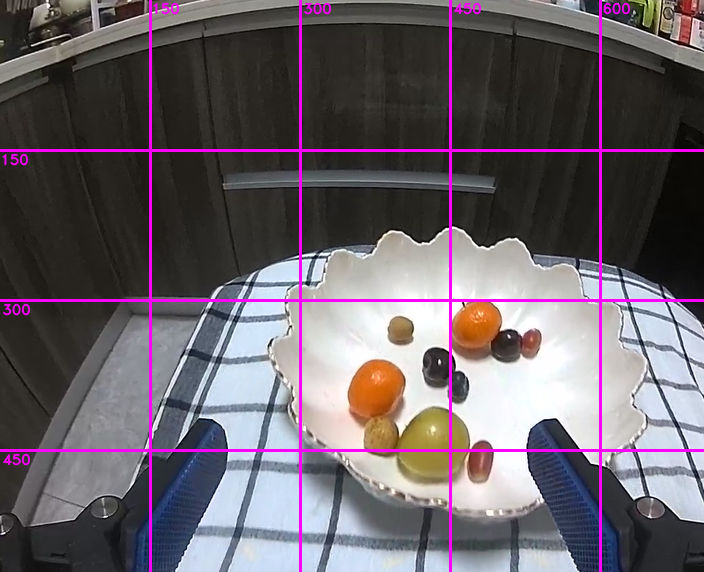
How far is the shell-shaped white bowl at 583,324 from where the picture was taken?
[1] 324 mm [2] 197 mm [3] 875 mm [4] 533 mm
1
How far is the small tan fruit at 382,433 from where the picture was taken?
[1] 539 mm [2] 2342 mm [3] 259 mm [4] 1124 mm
3
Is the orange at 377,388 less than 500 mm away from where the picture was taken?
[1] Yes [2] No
1
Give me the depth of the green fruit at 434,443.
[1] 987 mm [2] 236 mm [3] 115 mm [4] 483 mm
2
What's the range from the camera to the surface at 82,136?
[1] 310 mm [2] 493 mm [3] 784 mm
3
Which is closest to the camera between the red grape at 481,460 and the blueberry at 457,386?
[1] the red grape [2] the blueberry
1
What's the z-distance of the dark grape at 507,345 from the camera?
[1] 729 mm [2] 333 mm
2
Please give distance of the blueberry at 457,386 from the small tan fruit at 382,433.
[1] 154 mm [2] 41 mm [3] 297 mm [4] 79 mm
4
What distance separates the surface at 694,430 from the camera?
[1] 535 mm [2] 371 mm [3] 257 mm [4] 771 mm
3
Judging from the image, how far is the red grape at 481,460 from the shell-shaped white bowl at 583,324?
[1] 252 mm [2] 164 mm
2
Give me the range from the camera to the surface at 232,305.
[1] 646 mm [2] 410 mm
2
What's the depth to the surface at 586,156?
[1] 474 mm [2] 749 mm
2
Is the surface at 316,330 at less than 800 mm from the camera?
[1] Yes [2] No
1
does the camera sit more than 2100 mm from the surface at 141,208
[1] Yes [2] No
2
